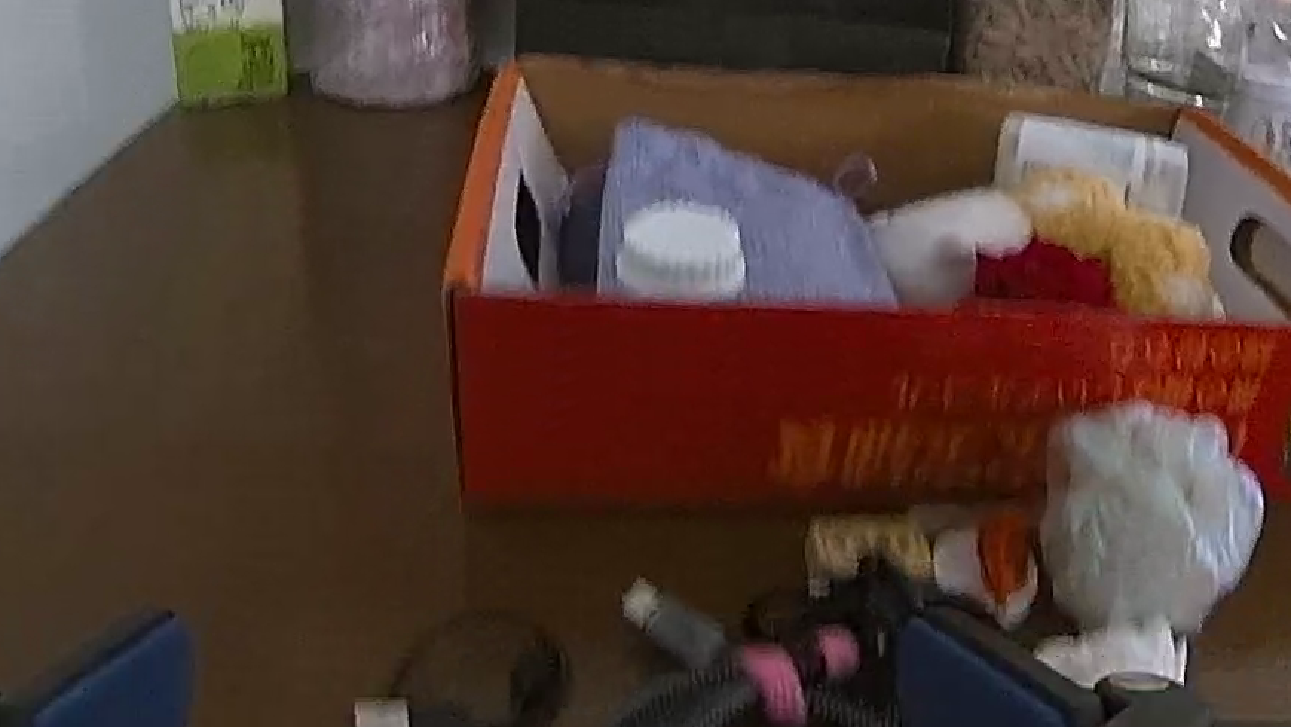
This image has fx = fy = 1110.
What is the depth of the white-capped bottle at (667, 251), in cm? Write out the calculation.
Physical size ≈ 3.8 cm
Edge pixels: (620, 251), (742, 251)
Size in pixels = 742 - 620 = 122 px
Depth = focal length * physical size / size in pixels = 1110 * 3.8 / 122 = 34.6 cm
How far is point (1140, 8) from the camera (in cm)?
60.6
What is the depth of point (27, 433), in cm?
35.3
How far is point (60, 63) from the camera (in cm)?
77.6
